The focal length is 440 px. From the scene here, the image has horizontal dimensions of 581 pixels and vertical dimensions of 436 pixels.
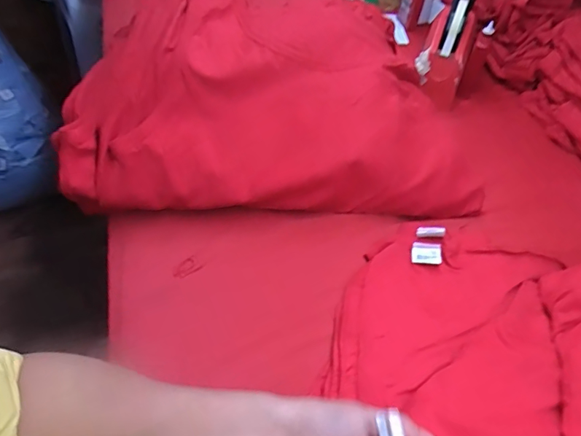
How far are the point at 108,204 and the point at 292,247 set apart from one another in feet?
0.72

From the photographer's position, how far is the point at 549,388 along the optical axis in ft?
1.32

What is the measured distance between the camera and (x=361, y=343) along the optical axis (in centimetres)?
44.9

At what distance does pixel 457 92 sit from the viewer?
0.72m

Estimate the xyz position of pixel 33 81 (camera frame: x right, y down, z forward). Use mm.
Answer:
(-836, -445, 1488)

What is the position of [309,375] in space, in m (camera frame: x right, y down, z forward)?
(0.020, 0.160, 0.444)

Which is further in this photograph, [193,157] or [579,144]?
[579,144]

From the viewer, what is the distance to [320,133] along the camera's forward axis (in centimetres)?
54.2

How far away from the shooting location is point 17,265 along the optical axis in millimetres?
1434

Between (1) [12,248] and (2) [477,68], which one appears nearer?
(2) [477,68]

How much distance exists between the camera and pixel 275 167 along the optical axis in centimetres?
52.6

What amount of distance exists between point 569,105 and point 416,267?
39.5 cm

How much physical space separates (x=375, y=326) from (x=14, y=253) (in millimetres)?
1388

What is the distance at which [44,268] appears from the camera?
146.2cm

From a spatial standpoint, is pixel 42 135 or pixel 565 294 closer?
pixel 565 294

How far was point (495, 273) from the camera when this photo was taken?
487 mm

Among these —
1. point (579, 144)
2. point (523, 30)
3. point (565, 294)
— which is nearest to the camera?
point (565, 294)

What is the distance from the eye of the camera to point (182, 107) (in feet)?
1.73

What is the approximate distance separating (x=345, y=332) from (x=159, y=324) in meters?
0.20

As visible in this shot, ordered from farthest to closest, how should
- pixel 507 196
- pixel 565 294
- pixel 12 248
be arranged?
1. pixel 12 248
2. pixel 507 196
3. pixel 565 294

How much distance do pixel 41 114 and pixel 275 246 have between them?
1.25 meters

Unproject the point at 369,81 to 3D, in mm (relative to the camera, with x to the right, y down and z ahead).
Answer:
(100, -173, 558)

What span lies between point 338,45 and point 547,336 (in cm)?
42.1
